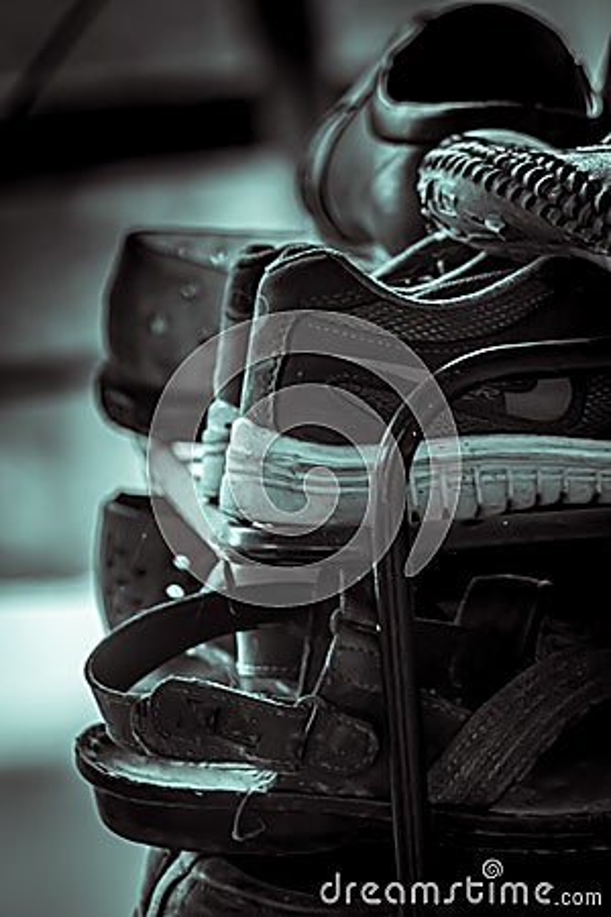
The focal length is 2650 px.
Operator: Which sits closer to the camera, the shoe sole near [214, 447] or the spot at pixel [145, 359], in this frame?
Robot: the shoe sole near [214, 447]
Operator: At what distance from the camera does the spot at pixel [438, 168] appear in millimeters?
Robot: 923 mm
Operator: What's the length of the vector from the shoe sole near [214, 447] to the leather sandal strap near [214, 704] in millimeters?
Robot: 119 mm
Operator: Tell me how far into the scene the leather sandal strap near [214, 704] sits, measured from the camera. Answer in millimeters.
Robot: 859 mm
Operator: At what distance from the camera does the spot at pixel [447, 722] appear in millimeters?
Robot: 895 mm
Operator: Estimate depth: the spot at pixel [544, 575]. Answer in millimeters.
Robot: 954 mm
